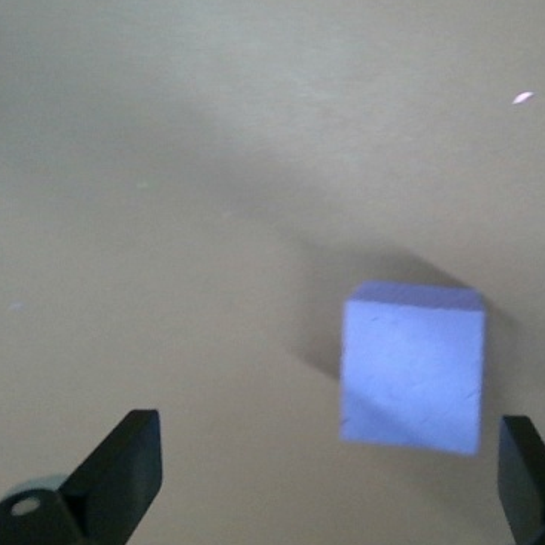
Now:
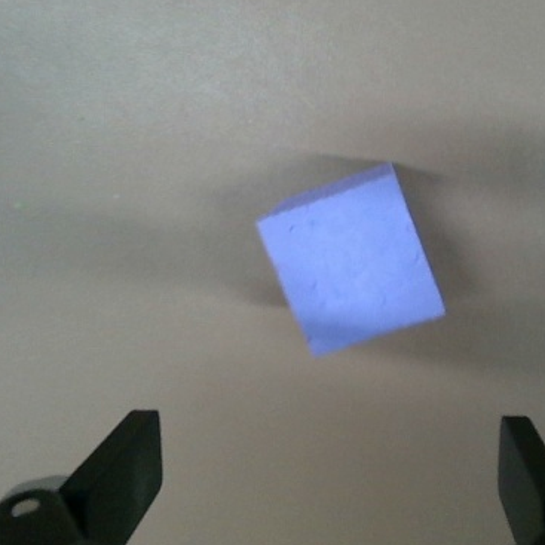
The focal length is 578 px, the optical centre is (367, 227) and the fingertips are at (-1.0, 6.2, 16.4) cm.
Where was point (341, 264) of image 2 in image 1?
[403, 369]
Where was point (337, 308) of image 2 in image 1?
[383, 406]
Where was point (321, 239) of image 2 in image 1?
[395, 340]
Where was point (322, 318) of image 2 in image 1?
[366, 408]
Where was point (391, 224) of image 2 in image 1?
[461, 354]
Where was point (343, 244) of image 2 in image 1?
[413, 352]
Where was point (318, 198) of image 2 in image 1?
[409, 303]
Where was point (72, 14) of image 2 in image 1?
[264, 51]
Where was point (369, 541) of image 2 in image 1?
out of view
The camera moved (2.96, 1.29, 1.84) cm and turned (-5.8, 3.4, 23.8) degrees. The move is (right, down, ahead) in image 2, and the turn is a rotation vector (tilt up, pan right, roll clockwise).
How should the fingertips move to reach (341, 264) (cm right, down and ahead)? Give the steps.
In image 1: (403, 369)
Lens distortion: small
Without the rotation = (403, 369) rotated by (5.8, -3.4, -23.8) degrees = (410, 290)
Shift in x = 410 - 341 = 69 px
Pixels from centre = 410 - 367 = 43 px
Depth = (focal length * move right - pixels from centre * move ahead) / shift = (578 * 2.96 - 43 * 1.84) / 69 = (1710.88 - 79.12) / 69 = 1631.76 / 69 = 23.6 cm
Right of the camera = (x - centre x) * depth / focal length = (341 - 367) * 23.6 / 578 = -1.1 cm
Down from the camera = (y - centre y) * depth / focal length = (264 - 227) * 23.6 / 578 = 1.5 cm
From the fingertips = (right, down, depth) - fingertips = (-1.1, 1.5, 23.6) - (-1.0, 6.2, 16.4) = (-0.1, -4.7, 7.2) cm
Is that point where the fingertips would close? no
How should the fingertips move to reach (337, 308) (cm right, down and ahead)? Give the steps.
In image 1: (383, 406)
Lens distortion: small
Without the rotation = (383, 406) rotated by (5.8, -3.4, -23.8) degrees = (407, 331)
Shift in x = 407 - 337 = 70 px
Pixels from centre = 407 - 367 = 40 px
Depth = (focal length * move right - pixels from centre * move ahead) / shift = (578 * 2.96 - 40 * 1.84) / 70 = (1710.88 - 73.6) / 70 = 1637.28 / 70 = 23.4 cm
Right of the camera = (x - centre x) * depth / focal length = (337 - 367) * 23.4 / 578 = -1.2 cm
Down from the camera = (y - centre y) * depth / focal length = (308 - 227) * 23.4 / 578 = 3.3 cm
From the fingertips = (right, down, depth) - fingertips = (-1.2, 3.3, 23.4) - (-1.0, 6.2, 16.4) = (-0.2, -2.9, 7.0) cm
Is that point where the fingertips would close? no
